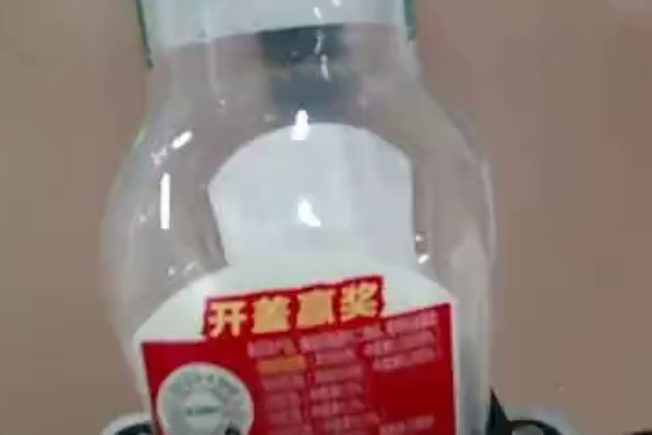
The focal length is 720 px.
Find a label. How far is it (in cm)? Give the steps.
Location: (310, 404)
Opposite edges: (158, 425), (453, 383)
Span in pixels = sqrt((453 - 158)**2 + (425 - 383)**2) = 298 px
Actual span ~ 3.7 cm
Distance = focal length * actual span / span in pixels = 720 * 3.7 / 298 = 8.9 cm
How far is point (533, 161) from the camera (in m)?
0.566
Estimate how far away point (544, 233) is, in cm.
52.0
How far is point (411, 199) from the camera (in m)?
0.101
